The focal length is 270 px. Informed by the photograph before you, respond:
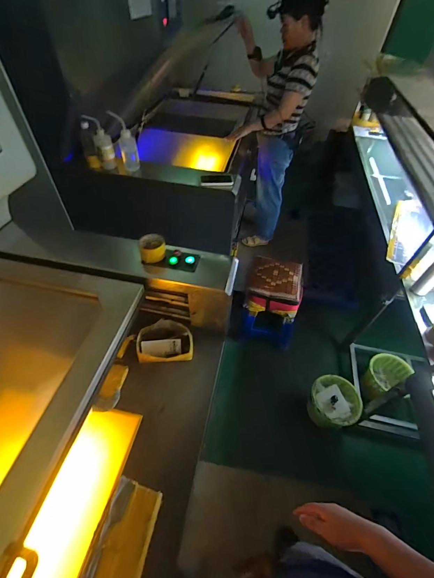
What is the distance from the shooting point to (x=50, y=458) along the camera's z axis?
566 millimetres

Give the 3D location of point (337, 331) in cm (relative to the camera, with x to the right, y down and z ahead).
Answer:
(89.3, 31.6, 200.5)

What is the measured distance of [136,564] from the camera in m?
0.639

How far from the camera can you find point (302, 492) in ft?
5.433

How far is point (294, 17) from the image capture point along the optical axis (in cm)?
131.0

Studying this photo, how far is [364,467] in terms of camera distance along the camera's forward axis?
1.447 meters

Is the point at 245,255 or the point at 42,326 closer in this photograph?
the point at 42,326

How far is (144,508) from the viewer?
69.7cm

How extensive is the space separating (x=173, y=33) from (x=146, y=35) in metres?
0.290

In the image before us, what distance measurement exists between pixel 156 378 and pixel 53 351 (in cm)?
35.8

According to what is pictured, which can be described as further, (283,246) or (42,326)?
(283,246)

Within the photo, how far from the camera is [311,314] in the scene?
8.043ft

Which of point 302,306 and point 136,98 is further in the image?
point 302,306

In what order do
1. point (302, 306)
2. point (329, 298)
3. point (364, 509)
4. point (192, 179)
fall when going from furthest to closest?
point (302, 306) → point (329, 298) → point (192, 179) → point (364, 509)

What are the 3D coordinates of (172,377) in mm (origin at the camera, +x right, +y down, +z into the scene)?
(-162, 320, 979)

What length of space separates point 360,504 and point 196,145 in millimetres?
2429

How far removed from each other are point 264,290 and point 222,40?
5.567 feet

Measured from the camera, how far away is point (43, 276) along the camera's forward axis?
3.038ft

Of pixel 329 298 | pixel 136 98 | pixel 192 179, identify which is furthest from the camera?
pixel 329 298

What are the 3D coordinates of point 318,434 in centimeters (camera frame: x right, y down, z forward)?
(61.3, 88.2, 164.4)

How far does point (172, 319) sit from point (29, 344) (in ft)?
1.572

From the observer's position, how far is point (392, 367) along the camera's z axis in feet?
5.430

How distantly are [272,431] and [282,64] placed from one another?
2.357 m
